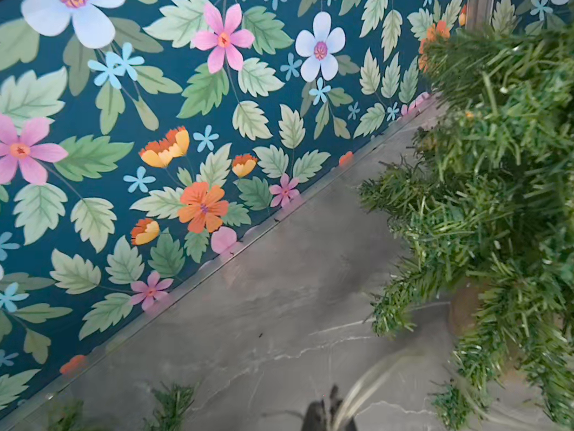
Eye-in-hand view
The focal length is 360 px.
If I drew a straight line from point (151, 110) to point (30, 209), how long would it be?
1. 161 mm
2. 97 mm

1. 161 mm

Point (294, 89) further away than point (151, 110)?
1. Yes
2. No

1. Yes

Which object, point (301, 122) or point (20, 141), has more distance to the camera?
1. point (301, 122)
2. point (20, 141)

1. point (301, 122)

